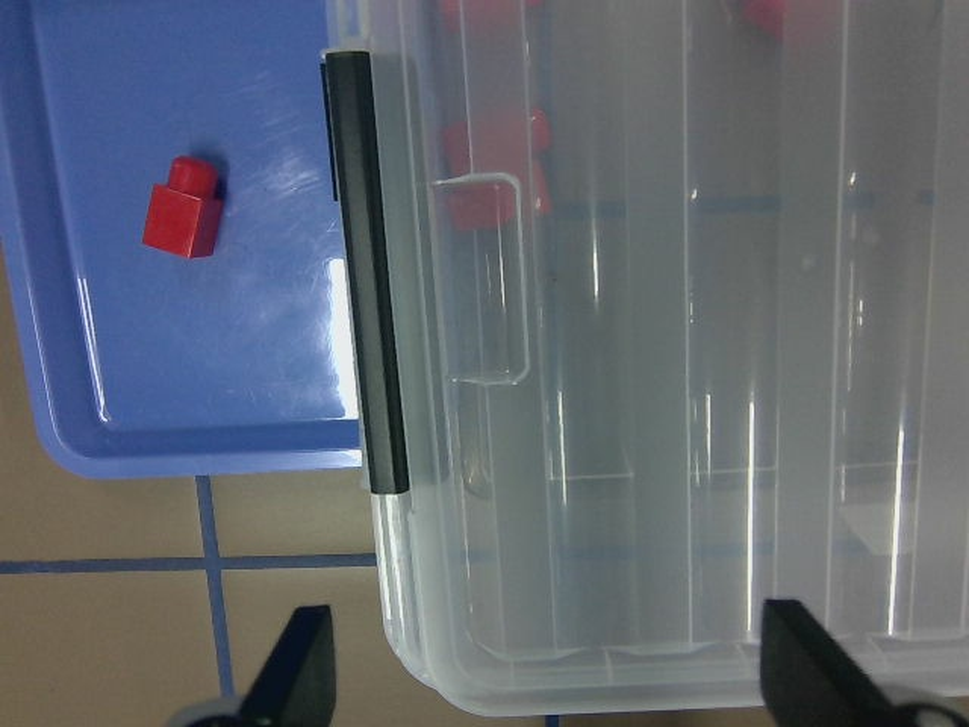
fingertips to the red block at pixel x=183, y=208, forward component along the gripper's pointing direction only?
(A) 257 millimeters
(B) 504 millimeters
A
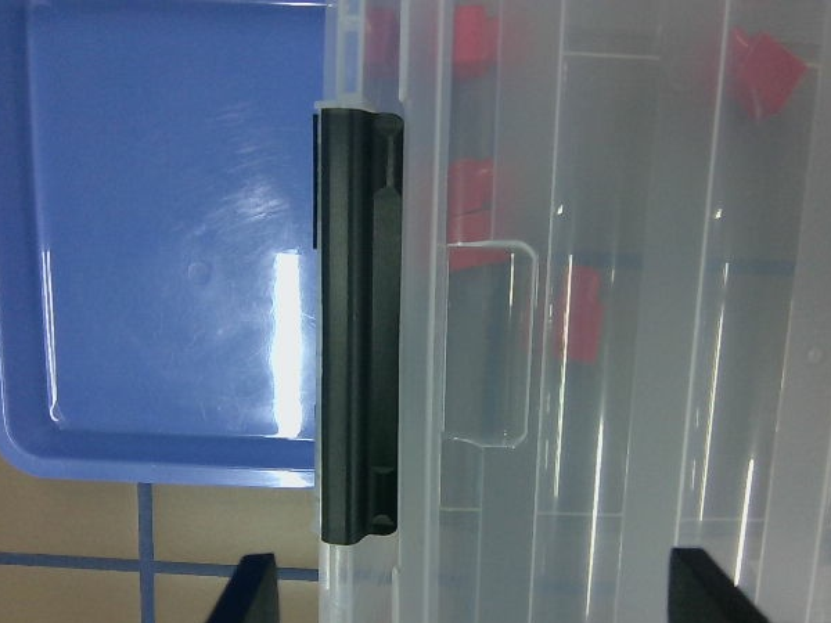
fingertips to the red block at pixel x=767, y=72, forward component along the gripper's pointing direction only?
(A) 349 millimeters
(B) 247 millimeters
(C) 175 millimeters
B
